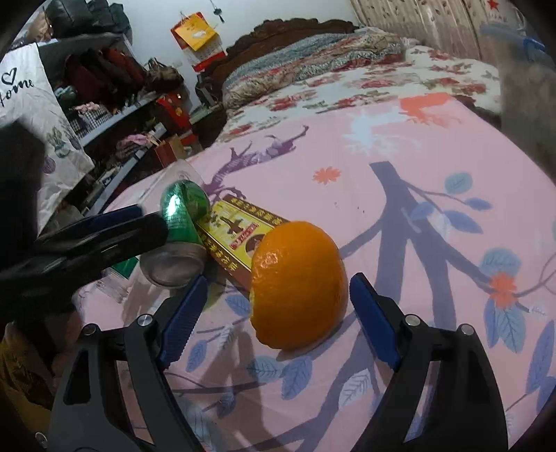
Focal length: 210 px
Let me know whether the spot at pixel x=352, y=184 is farther from the camera than 0.13 meters.
yes
How far into the scene is the spot at pixel x=339, y=106, counting from the camera? Roughly is fine.
The distance from the camera to the spot at pixel x=339, y=106 is 0.58 meters.
Depth-wise, how much farther is the spot at pixel x=203, y=98 than the spot at pixel x=384, y=161? Roughly is fine.
The extra depth of the spot at pixel x=203, y=98 over the spot at pixel x=384, y=161 is 1.74 meters.
Check which of the spot at pixel x=227, y=106 and the spot at pixel x=297, y=350 is farther from the camera.
Of the spot at pixel x=227, y=106 and the spot at pixel x=297, y=350, the one farther from the camera is the spot at pixel x=227, y=106.
What's the camera depth reading for the spot at pixel x=222, y=132? Roughly is fine.
Relative to the camera, the spot at pixel x=222, y=132 sits at a depth of 0.85 meters.
